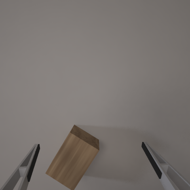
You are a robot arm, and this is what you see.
What's the camera's distance to the block near (x=73, y=158)?
(A) 4 centimetres
(B) 17 centimetres
(C) 9 centimetres
(B) 17 centimetres
please estimate depth for the point at (x=185, y=74)
(A) 13 centimetres
(B) 9 centimetres
(C) 19 centimetres
(C) 19 centimetres
Is the point at (x=0, y=14) less than 35 centimetres away from where the picture was taken?
(A) Yes
(B) No
(A) Yes
Need to know how much deeper the point at (x=51, y=78) is than the point at (x=92, y=147). Use cm. A rough figure will do.
3 centimetres.
Tell me the distance from the camera to the point at (x=74, y=179).
(A) 17 centimetres
(B) 4 centimetres
(C) 10 centimetres
(D) 6 centimetres
(A) 17 centimetres
Does the point at (x=71, y=10) fall at a range of less than 10 centimetres from the camera?
(A) No
(B) Yes
(A) No
How far back from the lens is the point at (x=107, y=48)?
(A) 12 centimetres
(B) 19 centimetres
(B) 19 centimetres
